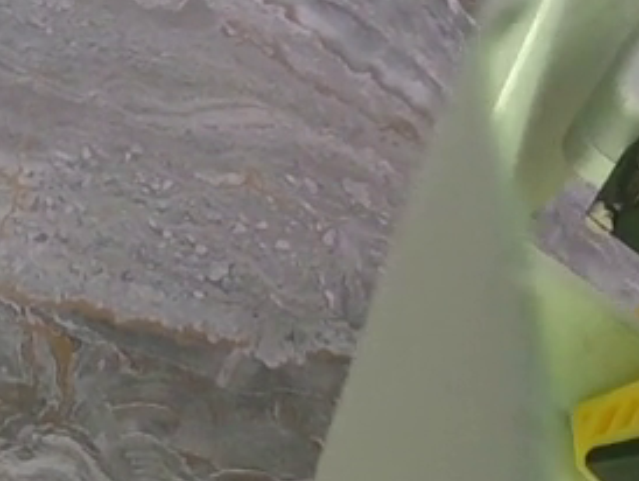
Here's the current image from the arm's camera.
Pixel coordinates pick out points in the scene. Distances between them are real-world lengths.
The point at (x=560, y=416) and the point at (x=101, y=398) are 117 mm apart.
Of the point at (x=322, y=304) and the point at (x=399, y=3), the more distant from the viewpoint is the point at (x=399, y=3).
The point at (x=157, y=391) and the point at (x=399, y=3) are 175 mm apart.
The distance from the camera to the point at (x=138, y=213) is 238 mm.
Of the point at (x=560, y=416) and the point at (x=605, y=117), the camera is farther from the point at (x=560, y=416).
The camera sees the point at (x=157, y=391) at a depth of 216 mm.
The point at (x=101, y=398) is at a depth of 209 mm.
